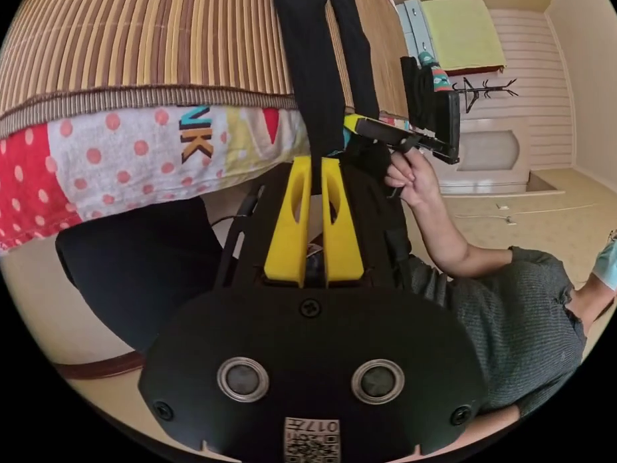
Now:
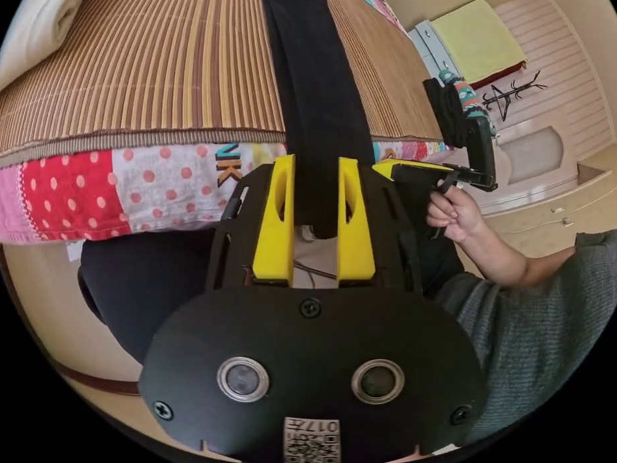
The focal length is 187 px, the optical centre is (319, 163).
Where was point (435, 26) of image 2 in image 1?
[424, 7]
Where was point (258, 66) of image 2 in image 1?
[244, 8]
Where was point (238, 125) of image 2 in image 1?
[211, 82]
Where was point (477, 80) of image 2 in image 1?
[450, 68]
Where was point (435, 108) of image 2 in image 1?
[407, 86]
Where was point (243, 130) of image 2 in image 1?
[216, 88]
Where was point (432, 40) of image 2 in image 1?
[417, 19]
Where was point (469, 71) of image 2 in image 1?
[446, 59]
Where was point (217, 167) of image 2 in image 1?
[181, 139]
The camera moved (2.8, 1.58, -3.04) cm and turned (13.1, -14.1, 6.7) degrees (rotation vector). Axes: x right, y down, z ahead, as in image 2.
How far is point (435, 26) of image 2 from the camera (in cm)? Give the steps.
In image 1: (424, 7)
Lens distortion: too large to triangulate
Estimated depth ≈ 177.3 cm
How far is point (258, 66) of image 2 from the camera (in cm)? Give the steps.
In image 1: (244, 8)
Lens distortion: too large to triangulate
Estimated depth ≈ 21.1 cm
